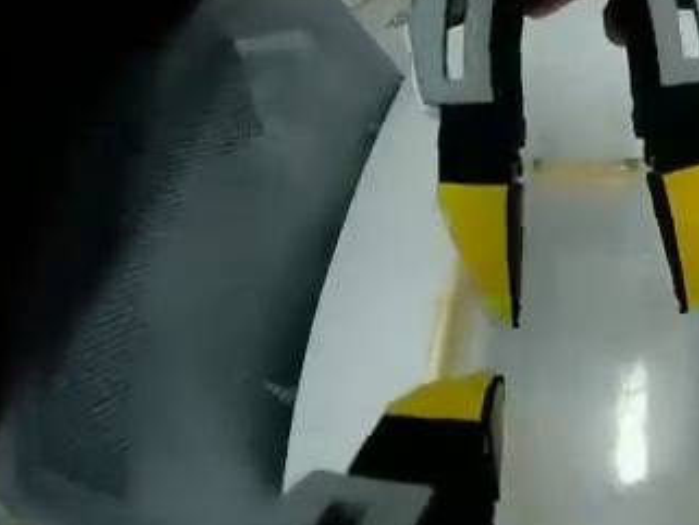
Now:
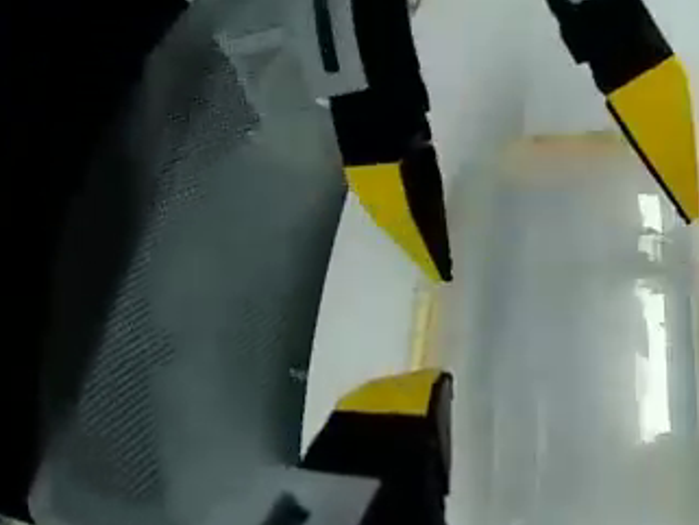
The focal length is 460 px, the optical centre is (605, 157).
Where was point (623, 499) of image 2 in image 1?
[643, 521]
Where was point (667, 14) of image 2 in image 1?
hidden
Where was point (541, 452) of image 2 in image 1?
[558, 473]
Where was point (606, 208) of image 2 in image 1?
[627, 235]
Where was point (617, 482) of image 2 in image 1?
[637, 504]
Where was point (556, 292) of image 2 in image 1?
[576, 315]
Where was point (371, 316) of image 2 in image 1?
[378, 329]
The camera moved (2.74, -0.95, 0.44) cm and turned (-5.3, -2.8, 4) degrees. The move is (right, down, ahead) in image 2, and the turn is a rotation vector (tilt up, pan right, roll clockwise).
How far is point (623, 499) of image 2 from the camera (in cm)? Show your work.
Match in image 1: (643, 521)
Lens distortion: too large to triangulate
Estimated depth: about 16.5 cm
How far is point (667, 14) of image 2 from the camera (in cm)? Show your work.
Match in image 1: hidden, so can't triangulate
Estimated depth: about 36.7 cm
